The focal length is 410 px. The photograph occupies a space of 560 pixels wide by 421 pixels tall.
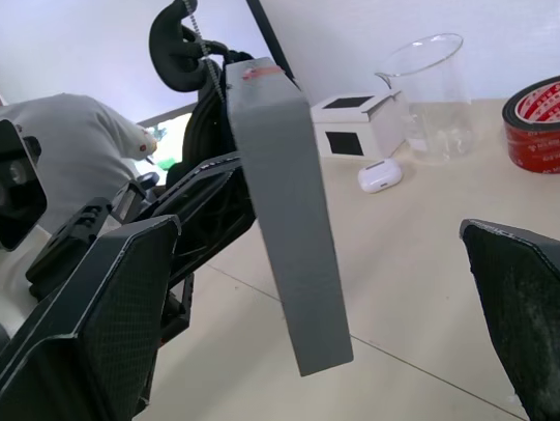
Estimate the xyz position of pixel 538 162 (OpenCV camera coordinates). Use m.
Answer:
(0.258, -0.048, 0.397)

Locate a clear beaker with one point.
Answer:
[432,97]

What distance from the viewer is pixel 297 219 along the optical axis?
8.5 cm

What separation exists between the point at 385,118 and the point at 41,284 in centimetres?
48.1

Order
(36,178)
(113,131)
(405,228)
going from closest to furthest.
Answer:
(36,178), (405,228), (113,131)

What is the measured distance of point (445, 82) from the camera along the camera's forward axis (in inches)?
17.37

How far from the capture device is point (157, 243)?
0.088 meters

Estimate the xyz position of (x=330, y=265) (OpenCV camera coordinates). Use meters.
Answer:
(0.011, 0.013, 0.091)

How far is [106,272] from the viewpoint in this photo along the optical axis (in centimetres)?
6.9

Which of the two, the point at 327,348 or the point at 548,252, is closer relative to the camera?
the point at 548,252

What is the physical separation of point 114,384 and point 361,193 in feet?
1.601

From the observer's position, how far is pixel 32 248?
0.153m

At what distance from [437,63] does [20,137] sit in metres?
0.403

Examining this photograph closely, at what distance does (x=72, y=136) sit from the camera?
0.876m

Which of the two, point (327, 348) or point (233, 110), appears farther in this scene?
point (327, 348)

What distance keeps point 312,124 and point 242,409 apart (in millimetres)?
331

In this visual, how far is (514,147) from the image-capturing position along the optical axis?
0.420 metres

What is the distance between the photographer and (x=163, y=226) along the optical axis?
9.1 centimetres
